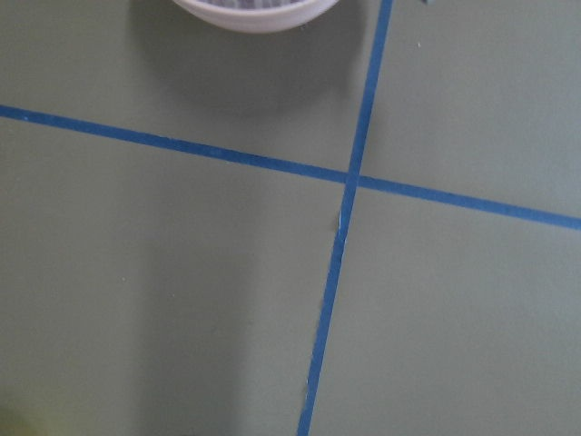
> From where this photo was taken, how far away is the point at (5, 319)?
14.6 inches.
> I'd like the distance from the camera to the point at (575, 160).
14.7 inches.
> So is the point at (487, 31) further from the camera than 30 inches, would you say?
No.
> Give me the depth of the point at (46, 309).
14.6 inches.
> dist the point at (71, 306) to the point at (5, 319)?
2.4 inches.
